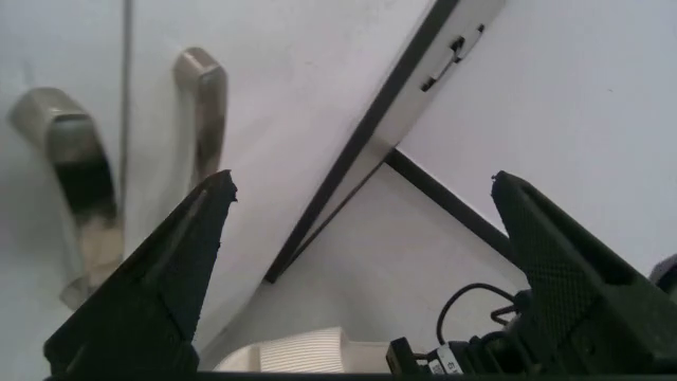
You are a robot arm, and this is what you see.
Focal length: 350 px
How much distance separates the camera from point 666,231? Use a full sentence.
From the look of it, point 666,231 is 34.8 inches from the camera.
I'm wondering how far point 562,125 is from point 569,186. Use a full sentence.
The direct distance between point 569,186 and point 562,125 works out to 7.0 inches.
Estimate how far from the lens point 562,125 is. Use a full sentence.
Relative to the camera, point 562,125 sits at a depth of 34.8 inches.
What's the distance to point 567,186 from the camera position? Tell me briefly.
Looking through the camera, point 567,186 is about 37.1 inches away.
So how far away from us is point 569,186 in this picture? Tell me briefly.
Along the camera's viewing axis, point 569,186 is 37.0 inches out.
